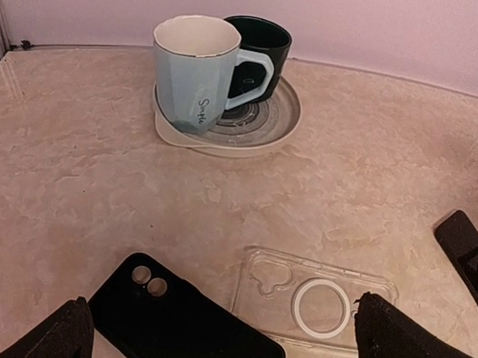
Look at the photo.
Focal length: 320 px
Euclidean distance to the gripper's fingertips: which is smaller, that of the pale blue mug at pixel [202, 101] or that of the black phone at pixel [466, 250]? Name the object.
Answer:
the pale blue mug
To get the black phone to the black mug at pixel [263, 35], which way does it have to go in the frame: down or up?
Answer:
up
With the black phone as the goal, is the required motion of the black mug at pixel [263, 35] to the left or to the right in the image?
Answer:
right
